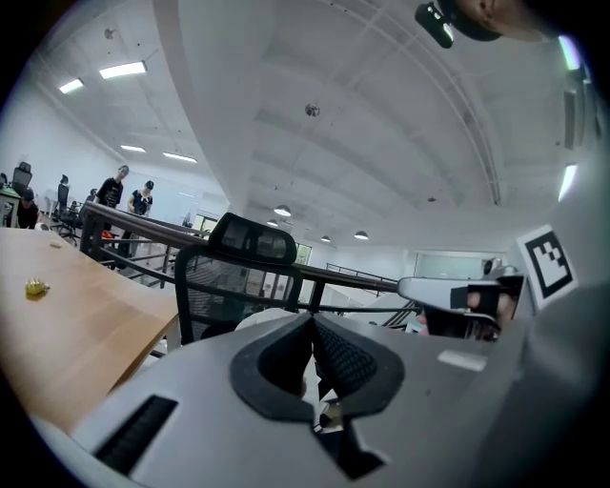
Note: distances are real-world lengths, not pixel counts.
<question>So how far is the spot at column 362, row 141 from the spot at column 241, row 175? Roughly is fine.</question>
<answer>3.3 m.</answer>
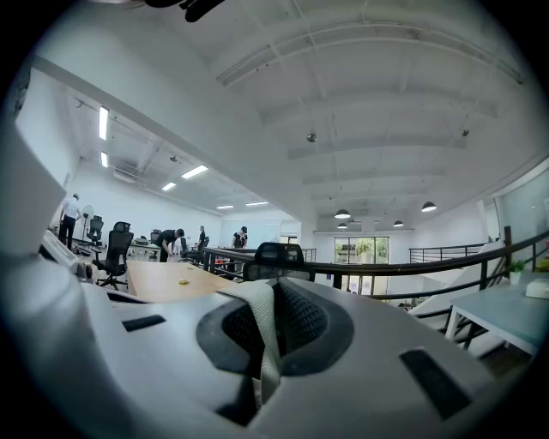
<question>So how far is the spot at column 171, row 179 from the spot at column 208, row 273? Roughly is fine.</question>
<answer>5.5 m.</answer>
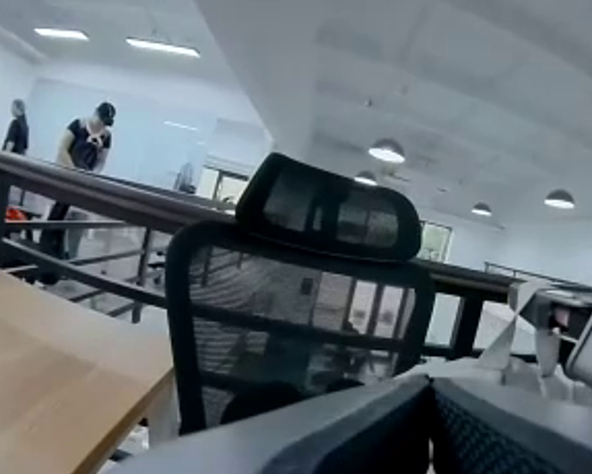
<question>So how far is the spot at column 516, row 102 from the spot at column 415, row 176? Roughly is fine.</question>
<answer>3.0 m.</answer>
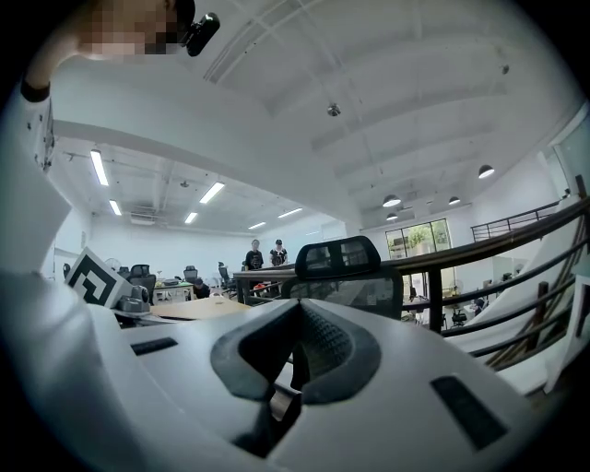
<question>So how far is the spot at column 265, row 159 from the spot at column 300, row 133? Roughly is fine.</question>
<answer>1.4 m.</answer>
